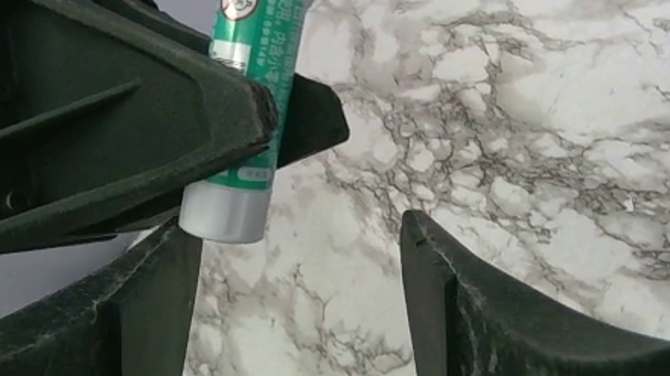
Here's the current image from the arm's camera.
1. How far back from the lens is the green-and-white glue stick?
It's roughly 123 mm from the lens.
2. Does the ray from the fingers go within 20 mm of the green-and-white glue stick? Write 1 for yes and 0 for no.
0
